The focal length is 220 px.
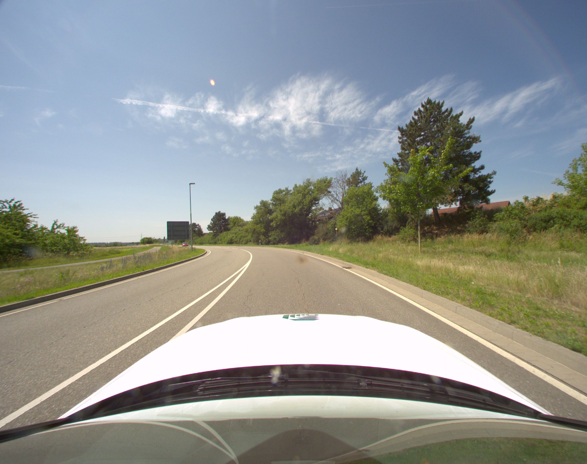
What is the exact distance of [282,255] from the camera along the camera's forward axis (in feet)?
54.9

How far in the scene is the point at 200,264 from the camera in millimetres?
13885

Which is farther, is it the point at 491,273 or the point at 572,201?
the point at 572,201

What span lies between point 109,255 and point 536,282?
38097mm

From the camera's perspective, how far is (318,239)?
107 feet

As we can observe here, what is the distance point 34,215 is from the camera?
2590 cm

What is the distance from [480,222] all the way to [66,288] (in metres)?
23.8

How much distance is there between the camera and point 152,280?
28.9 feet

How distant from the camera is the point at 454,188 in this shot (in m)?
18.5

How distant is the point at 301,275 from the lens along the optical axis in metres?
8.05

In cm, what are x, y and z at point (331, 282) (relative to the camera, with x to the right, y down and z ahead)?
(105, 160, 683)

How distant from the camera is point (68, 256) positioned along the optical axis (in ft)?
77.4

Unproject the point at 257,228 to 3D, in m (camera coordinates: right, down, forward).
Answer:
(-8.53, -0.46, 46.30)

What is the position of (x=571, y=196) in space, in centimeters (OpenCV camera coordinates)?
(1919, -234, 1539)

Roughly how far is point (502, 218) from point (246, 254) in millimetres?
20025

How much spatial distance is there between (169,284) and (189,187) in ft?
69.6

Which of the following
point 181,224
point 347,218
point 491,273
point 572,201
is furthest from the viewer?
point 181,224

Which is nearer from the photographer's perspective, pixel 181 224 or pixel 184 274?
pixel 184 274

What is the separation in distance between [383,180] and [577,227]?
44.6 ft

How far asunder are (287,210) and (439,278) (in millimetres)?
30684

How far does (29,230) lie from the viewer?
23400mm

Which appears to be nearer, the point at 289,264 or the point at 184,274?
the point at 184,274

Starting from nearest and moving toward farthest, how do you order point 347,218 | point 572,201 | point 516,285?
point 516,285 < point 572,201 < point 347,218
